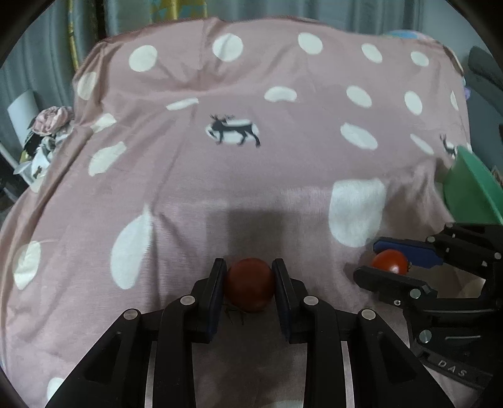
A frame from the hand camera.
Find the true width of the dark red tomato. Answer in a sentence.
The width across the dark red tomato works out to 1.1 inches.
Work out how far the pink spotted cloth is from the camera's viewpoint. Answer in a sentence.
The estimated depth of the pink spotted cloth from the camera is 6.9 inches.
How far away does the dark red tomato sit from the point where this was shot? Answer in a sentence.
The dark red tomato appears at a camera distance of 3.8 inches.
